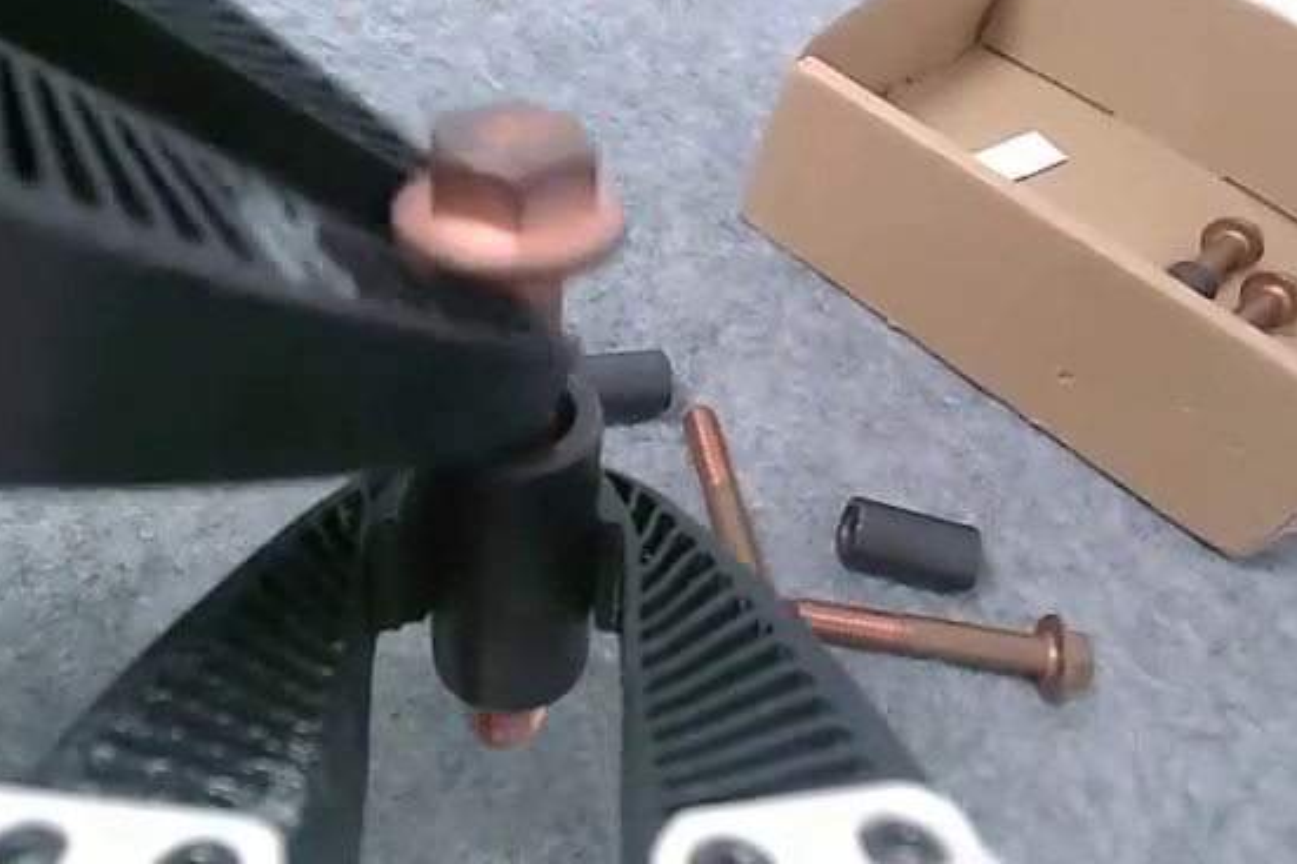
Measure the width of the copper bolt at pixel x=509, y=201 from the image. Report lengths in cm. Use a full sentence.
The copper bolt at pixel x=509, y=201 has a width of 1.9 cm.

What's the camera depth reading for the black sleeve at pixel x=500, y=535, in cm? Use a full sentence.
From the viewpoint of this photo, the black sleeve at pixel x=500, y=535 is 11.5 cm away.

